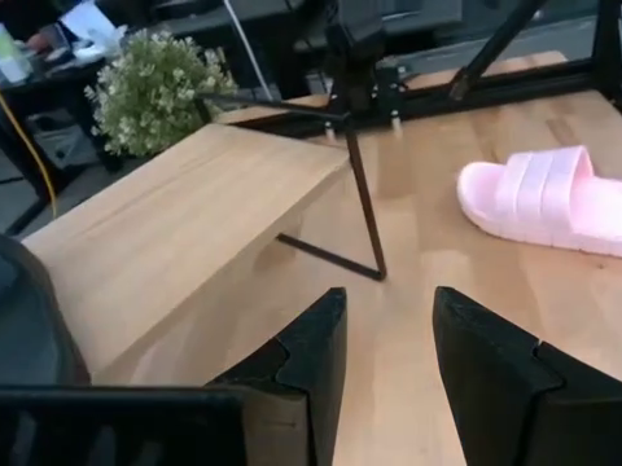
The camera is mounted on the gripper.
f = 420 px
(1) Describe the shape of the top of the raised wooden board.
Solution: flat and rectangular
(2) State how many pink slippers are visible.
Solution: There is one pink slipper.
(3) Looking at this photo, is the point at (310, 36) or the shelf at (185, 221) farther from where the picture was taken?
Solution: the point at (310, 36)
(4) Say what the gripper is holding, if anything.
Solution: nothing
